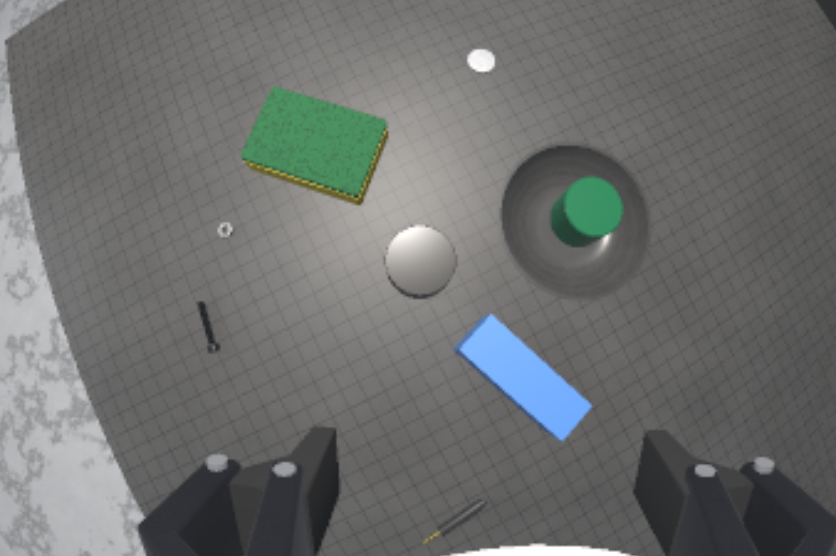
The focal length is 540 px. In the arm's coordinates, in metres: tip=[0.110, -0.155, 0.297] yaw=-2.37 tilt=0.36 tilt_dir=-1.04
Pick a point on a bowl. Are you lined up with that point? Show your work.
Bowl: at (540, 238)
Going straight down, the gripper lands at: (435, 389)
Offset right in the picture: about 0.072 m
Offset up in the picture: about 0.108 m
Picture right, in the arm's axes = (cos(yaw), sin(yaw)) = (cos(-2.37), sin(-2.37)) = (-0.717, -0.697)
Picture up, in the arm's axes = (-sin(yaw), cos(yaw)) = (0.697, -0.717)
Move = offset right * picture right + offset up * picture up = 0.072 * (-0.717, -0.697) + 0.108 * (0.697, -0.717) = (0.024, -0.128) m
Goal = tip + move = (0.110, -0.155) + (0.024, -0.128) = (0.134, -0.283) m
Length of the move = sqrt(0.024^2 + (-0.128)^2) = 0.130 m
Lined up (within 0.02 m)? 0.130 >= 0.02, so no
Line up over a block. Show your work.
Block: at (523, 376)
Going straight down, the gripper lands at: (435, 389)
Offset right in the picture: about 0.051 m
Offset up in the picture: about 0.013 m
Picture right, in the arm's axes = (cos(yaw), sin(yaw)) = (cos(-2.37), sin(-2.37)) = (-0.717, -0.697)
Picture up, in the arm's axes = (-sin(yaw), cos(yaw)) = (0.697, -0.717)
Move = offset right * picture right + offset up * picture up = 0.051 * (-0.717, -0.697) + 0.013 * (0.697, -0.717) = (-0.028, -0.045) m
Goal = tip + move = (0.110, -0.155) + (-0.028, -0.045) = (0.082, -0.200) m
Length of the move = sqrt((-0.028)^2 + (-0.045)^2) = 0.053 m
Lined up before the move (within 0.02 m)? 0.053 >= 0.02, so no
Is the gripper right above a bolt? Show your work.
Bolt: at (209, 329)
Going straight down, the gripper lands at: (435, 389)
Offset right in the picture: about -0.160 m
Offset up in the picture: about 0.033 m
Picture right, in the arm's axes = (cos(yaw), sin(yaw)) = (cos(-2.37), sin(-2.37)) = (-0.717, -0.697)
Picture up, in the arm's axes = (-sin(yaw), cos(yaw)) = (0.697, -0.717)
Move = offset right * picture right + offset up * picture up = -0.160 * (-0.717, -0.697) + 0.033 * (0.697, -0.717) = (0.138, 0.088) m
Goal = tip + move = (0.110, -0.155) + (0.138, 0.088) = (0.248, -0.067) m
Length of the move = sqrt(0.138^2 + 0.088^2) = 0.164 m
Lined up (within 0.02 m)? 0.164 >= 0.02, so no
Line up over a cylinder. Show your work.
Cylinder: at (419, 263)
Going straight down, the gripper lands at: (435, 389)
Offset right in the picture: about -0.015 m
Offset up in the picture: about 0.084 m
Picture right, in the arm's axes = (cos(yaw), sin(yaw)) = (cos(-2.37), sin(-2.37)) = (-0.717, -0.697)
Picture up, in the arm's axes = (-sin(yaw), cos(yaw)) = (0.697, -0.717)
Move = offset right * picture right + offset up * picture up = -0.015 * (-0.717, -0.697) + 0.084 * (0.697, -0.717) = (0.069, -0.050) m
Goal = tip + move = (0.110, -0.155) + (0.069, -0.050) = (0.179, -0.205) m
Length of the move = sqrt(0.069^2 + (-0.050)^2) = 0.085 m
Lined up before the move (within 0.02 m)? 0.085 >= 0.02, so no
